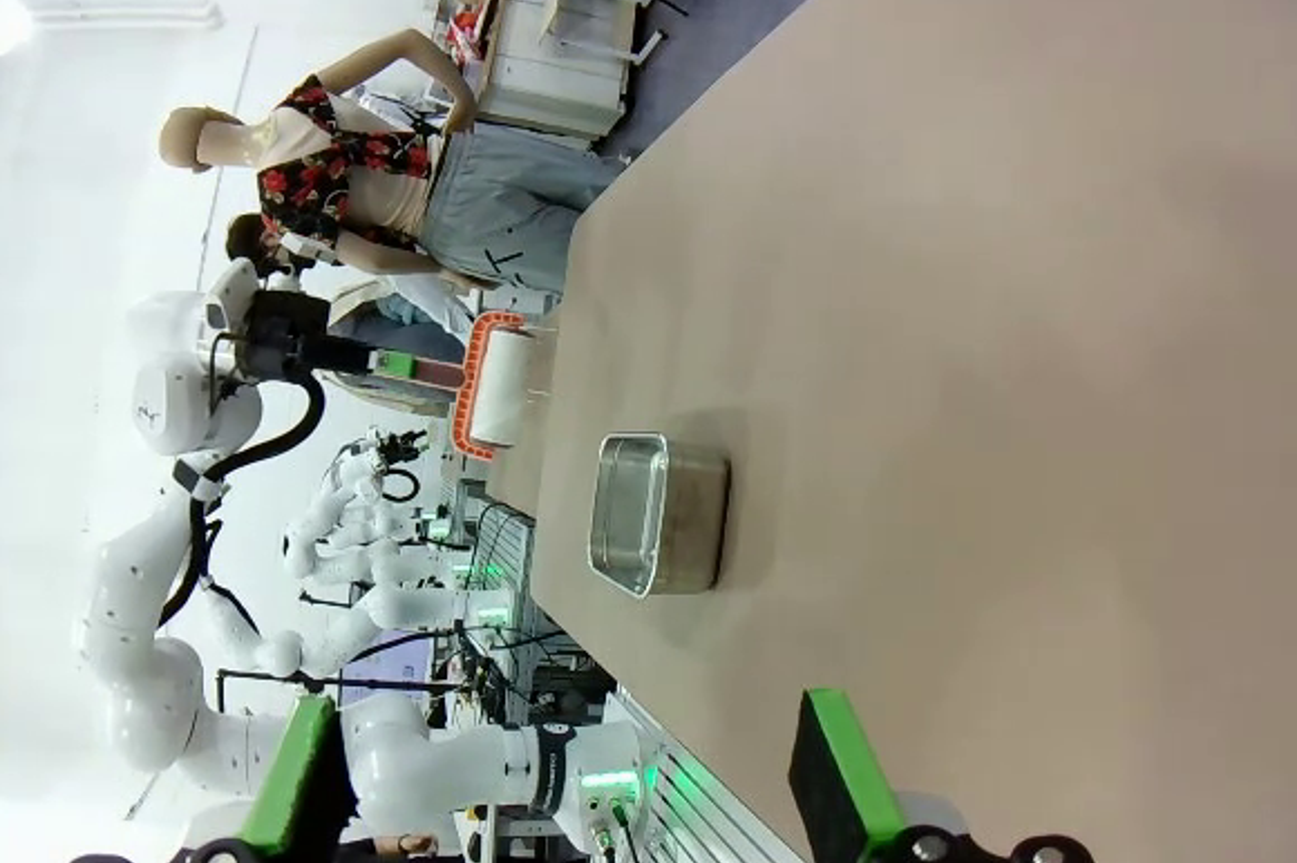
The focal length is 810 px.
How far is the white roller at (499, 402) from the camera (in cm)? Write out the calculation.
Physical span ≈ 10.2 cm
Endpoints: (492, 444), (511, 332)
Span in pixels = sqrt((511 - 492)^2 + (444 - 332)^2) = 114 px
Distance from the camera = focal length * physical span / span in pixels = 810 * 10.2 / 114 = 72.5 cm
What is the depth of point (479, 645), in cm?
224.3
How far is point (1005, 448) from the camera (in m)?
0.334
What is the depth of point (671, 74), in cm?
352.1
